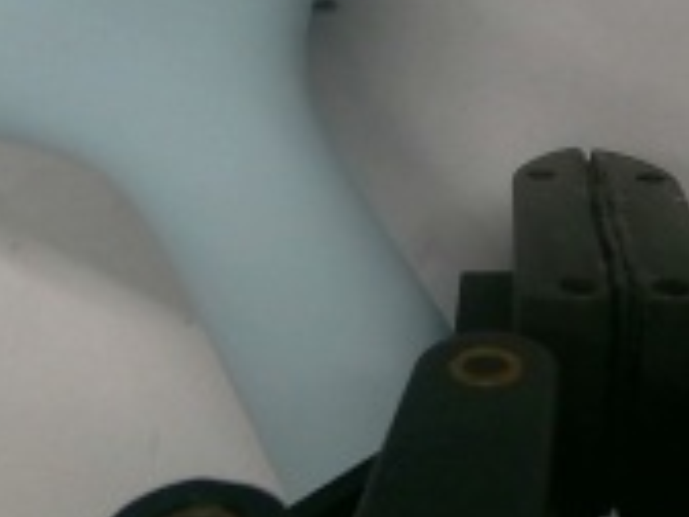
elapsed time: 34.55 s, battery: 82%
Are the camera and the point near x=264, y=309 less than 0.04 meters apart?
No.
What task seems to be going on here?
It isn't clear, though the gripper may be reaching for or handling the pale blue object.
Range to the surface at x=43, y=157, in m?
Around 0.129 meters.
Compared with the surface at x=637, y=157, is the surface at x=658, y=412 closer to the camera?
Yes.
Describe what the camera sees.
A smooth, pale blue object with curved edges stretches from the top left down toward the bottom, over a whitish surface. A dark gripper covers the lower right of the view. The picture is rather blurry, and a tiny dark bit shows at the top edge.
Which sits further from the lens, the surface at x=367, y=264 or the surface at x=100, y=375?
The surface at x=100, y=375.
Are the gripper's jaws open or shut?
The jaws look shut, with only a thin gap between them.
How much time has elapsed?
34.55 s
